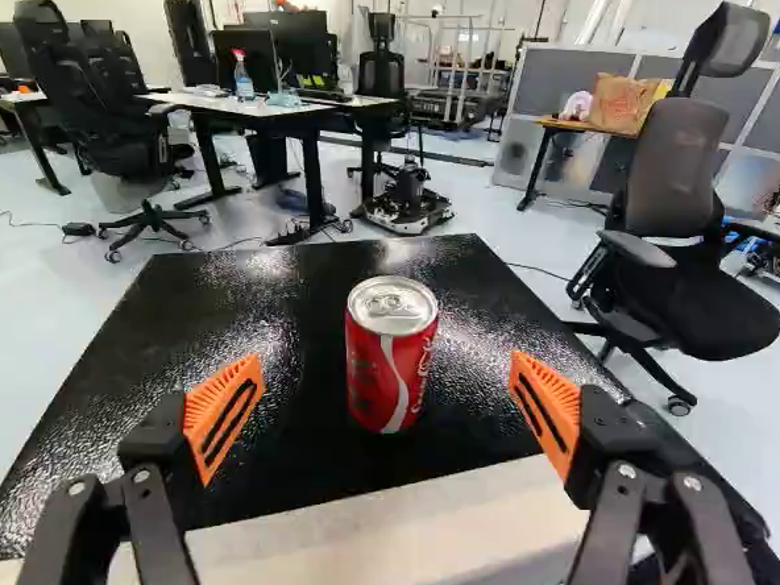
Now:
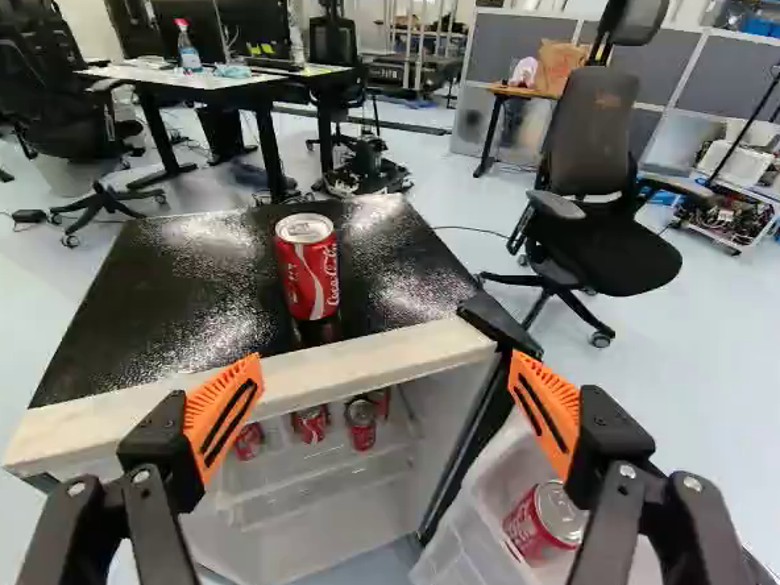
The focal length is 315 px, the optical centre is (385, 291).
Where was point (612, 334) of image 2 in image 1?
[692, 400]
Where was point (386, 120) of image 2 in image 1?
[428, 151]
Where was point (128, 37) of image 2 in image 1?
[189, 67]
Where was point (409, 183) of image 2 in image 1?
[450, 214]
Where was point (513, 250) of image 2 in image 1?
[574, 295]
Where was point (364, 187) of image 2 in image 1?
[404, 216]
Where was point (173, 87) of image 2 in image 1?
[225, 114]
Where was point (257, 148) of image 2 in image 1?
[300, 174]
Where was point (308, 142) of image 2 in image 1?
[349, 170]
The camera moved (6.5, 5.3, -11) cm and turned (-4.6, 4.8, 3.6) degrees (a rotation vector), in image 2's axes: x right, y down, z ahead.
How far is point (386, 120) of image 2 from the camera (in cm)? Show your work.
Match in image 1: (428, 151)
Lens distortion: small
Without the rotation = (428, 151) rotated by (4.6, -4.8, -3.6) degrees = (393, 119)
Parallax in x = 393 − 386 = 7 px, too small to triangulate
Estimated depth ≈ 431.8 cm
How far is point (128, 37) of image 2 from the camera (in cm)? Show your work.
Match in image 1: (189, 67)
Lens distortion: too large to triangulate
Estimated depth ≈ 328.9 cm
